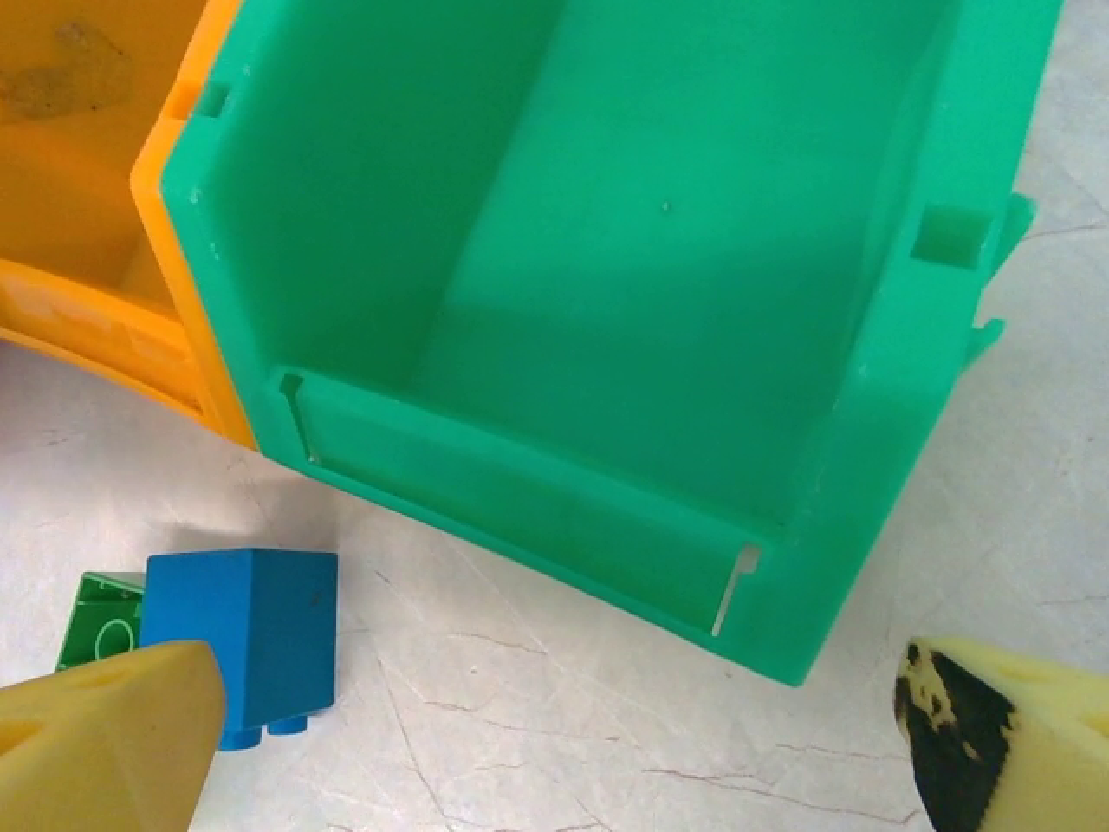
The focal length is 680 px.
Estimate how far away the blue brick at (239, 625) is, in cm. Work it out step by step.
Actual span ≈ 4.3 cm
Edge pixels: (239, 550), (239, 747)
Span in the image = 747 − 550 = 197 px
Distance = focal length × actual span / span in the image = 680 × 4.3 / 197 = 14.8 cm
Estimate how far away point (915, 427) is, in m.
0.074
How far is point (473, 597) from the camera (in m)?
0.164
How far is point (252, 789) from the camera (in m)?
0.173
